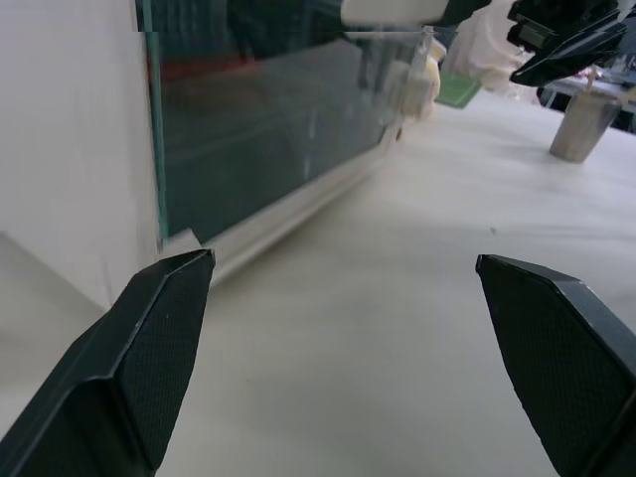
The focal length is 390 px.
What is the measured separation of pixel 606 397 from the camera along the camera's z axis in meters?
0.060

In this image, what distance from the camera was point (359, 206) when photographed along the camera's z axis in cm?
33.2

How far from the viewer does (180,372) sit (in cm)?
7.5

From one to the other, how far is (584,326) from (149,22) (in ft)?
0.443

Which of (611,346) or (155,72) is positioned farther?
(155,72)

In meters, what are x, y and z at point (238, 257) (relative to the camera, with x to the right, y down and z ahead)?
(-0.044, 0.010, 0.215)

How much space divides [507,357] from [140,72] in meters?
0.129

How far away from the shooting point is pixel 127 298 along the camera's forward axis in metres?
0.069

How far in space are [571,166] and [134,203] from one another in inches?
20.73

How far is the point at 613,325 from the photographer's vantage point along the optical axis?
65 millimetres

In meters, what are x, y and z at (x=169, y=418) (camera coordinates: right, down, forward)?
(-0.027, 0.032, 0.070)

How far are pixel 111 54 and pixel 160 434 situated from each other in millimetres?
105

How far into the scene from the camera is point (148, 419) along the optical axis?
64 millimetres

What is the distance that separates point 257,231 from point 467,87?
2.346ft

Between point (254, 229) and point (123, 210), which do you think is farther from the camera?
point (254, 229)

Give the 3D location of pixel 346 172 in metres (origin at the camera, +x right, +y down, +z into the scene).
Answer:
(0.023, -0.054, 0.316)

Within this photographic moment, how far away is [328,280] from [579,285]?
183mm

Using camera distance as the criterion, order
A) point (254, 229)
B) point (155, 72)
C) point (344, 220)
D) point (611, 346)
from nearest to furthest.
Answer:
1. point (611, 346)
2. point (155, 72)
3. point (254, 229)
4. point (344, 220)

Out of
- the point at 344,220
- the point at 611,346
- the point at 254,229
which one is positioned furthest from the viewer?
the point at 344,220

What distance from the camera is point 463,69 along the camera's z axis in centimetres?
85.1

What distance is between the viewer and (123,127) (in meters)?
0.126

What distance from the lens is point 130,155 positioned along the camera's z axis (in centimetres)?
13.1
